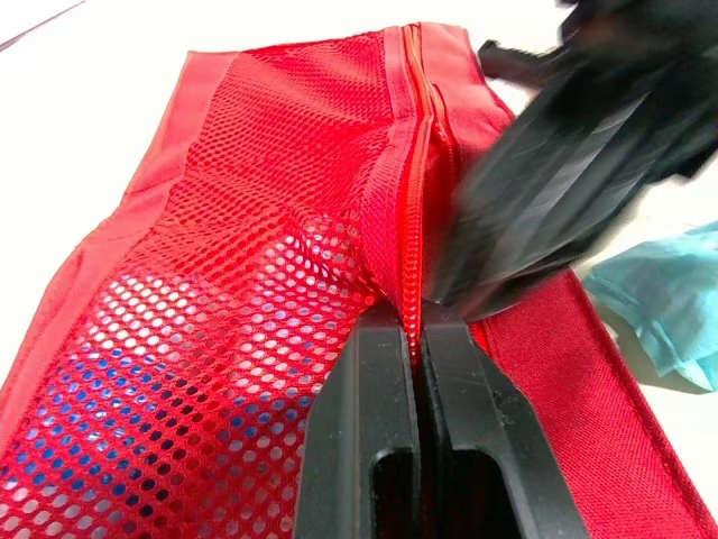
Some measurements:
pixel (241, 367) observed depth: 102 millimeters
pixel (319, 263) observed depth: 122 millimeters
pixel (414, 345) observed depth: 73 millimeters
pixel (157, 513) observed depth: 82 millimeters
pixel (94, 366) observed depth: 104 millimeters
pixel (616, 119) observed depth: 94 millimeters
